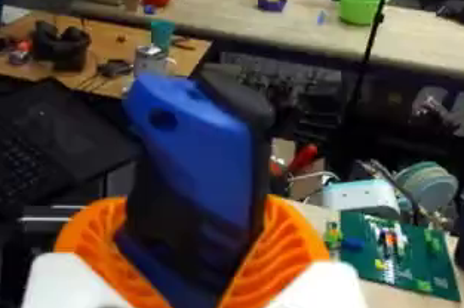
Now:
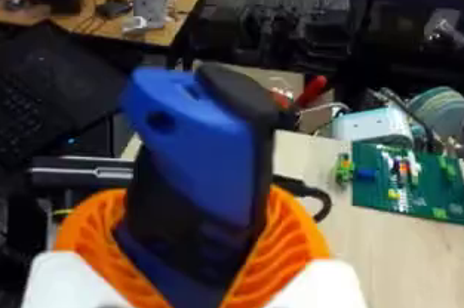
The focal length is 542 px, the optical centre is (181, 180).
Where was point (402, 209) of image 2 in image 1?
[388, 280]
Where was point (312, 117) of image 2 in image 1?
[302, 185]
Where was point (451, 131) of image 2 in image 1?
[437, 205]
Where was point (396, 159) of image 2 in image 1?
[383, 230]
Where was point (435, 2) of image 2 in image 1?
[422, 79]
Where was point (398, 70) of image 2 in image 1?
[386, 142]
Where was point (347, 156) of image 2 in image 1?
[335, 224]
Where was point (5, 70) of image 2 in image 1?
[5, 122]
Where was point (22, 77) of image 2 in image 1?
[22, 130]
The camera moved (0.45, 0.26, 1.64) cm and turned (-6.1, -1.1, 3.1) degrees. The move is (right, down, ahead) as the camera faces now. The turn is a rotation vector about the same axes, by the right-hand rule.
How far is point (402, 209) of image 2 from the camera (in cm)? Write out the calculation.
Match in image 1: (388, 280)
Lens distortion: small
Corrected for the turn = (388, 280) rotated by (6.1, 1.1, -3.1) degrees = (401, 210)
Disparity in x = 401 - 402 = -1 px, too small to triangulate
Estimated depth ~ 74.3 cm
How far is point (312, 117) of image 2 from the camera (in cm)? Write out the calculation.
Match in image 1: (302, 185)
Lens distortion: small
Corrected for the turn = (302, 185) rotated by (6.1, 1.1, -3.1) degrees = (312, 120)
Disparity in y = 120 - 117 = 3 px, too small to triangulate
Estimated depth ~ 114.4 cm
